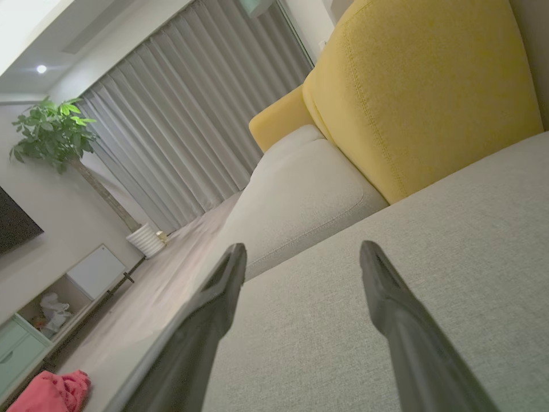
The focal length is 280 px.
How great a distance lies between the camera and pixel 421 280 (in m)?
0.258

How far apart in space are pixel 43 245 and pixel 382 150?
322.6 cm

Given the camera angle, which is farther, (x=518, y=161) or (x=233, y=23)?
(x=233, y=23)

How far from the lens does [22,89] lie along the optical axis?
346.0cm

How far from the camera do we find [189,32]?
3.472 metres

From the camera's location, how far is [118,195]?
392.6 cm

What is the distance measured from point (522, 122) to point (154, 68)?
396.0cm

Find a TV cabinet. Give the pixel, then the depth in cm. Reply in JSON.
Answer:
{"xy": [19, 338], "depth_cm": 186.9}

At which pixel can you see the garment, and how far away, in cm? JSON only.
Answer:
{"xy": [50, 391], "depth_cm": 42.3}

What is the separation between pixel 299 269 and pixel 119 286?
10.923 ft

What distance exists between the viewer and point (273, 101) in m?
3.640

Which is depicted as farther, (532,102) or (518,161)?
(532,102)

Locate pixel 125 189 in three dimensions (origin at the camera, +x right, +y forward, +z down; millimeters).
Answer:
(-2068, 4137, -226)

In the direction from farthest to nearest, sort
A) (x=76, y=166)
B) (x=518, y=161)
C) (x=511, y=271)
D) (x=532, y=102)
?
(x=76, y=166) > (x=532, y=102) > (x=518, y=161) > (x=511, y=271)

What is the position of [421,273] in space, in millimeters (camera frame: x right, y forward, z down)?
(147, 265, 67)

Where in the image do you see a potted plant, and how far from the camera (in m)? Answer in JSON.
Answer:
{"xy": [56, 132], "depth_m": 3.066}

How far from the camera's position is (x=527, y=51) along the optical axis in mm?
458

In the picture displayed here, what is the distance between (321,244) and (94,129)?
4262mm

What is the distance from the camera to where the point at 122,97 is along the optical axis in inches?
148.45

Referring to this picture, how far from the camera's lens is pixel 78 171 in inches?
139.74
